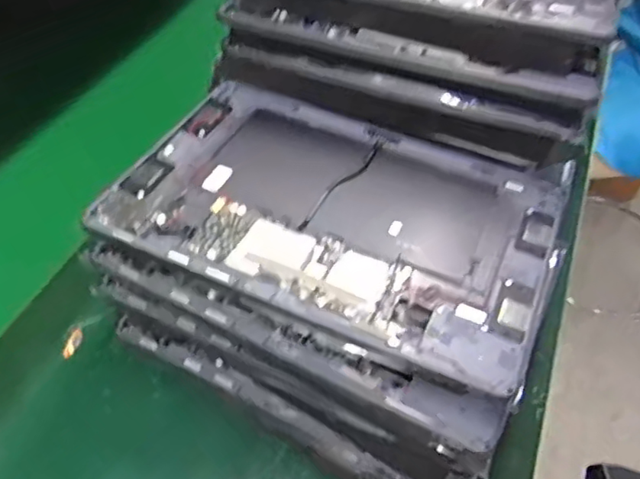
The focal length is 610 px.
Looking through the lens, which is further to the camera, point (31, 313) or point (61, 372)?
point (31, 313)

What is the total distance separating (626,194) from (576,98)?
1275mm

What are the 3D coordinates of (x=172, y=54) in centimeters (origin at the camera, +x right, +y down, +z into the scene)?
(-14.3, -18.0, 59.3)

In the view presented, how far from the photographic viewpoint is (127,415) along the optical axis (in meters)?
0.42

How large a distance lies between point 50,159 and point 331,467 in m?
0.40

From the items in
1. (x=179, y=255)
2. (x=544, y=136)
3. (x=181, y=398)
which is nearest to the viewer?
(x=179, y=255)

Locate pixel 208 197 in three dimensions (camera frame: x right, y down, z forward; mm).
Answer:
(-68, -25, 373)

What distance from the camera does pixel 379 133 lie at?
424 mm

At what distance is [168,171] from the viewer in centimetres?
38.8

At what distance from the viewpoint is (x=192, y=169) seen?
1.277ft

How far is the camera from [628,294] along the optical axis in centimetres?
161.0

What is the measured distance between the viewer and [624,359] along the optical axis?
128.8 centimetres

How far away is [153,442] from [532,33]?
1.189 feet

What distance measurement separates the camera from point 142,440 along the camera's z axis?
416 millimetres

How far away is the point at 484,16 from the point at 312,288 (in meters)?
0.20

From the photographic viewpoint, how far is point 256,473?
409 millimetres

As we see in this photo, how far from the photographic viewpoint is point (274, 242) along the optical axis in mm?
352

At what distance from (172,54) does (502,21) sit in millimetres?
340

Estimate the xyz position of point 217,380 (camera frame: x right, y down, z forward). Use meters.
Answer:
(-0.070, 0.097, 0.418)

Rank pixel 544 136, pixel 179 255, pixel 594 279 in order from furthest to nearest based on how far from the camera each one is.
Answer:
1. pixel 594 279
2. pixel 544 136
3. pixel 179 255

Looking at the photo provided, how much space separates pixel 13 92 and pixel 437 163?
0.77 m

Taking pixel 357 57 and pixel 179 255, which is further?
pixel 357 57

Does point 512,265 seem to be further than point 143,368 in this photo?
No
